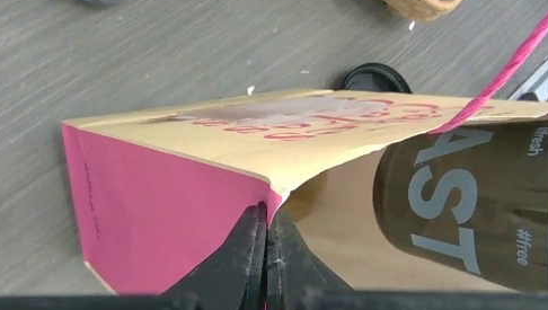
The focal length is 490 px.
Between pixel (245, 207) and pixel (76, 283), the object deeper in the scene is pixel (76, 283).
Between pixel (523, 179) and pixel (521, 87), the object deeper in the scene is pixel (521, 87).
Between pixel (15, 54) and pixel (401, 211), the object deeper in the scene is pixel (15, 54).
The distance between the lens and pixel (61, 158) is 0.383 m.
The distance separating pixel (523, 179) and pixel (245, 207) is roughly 0.118 m.
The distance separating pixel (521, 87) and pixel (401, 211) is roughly 0.504 m.
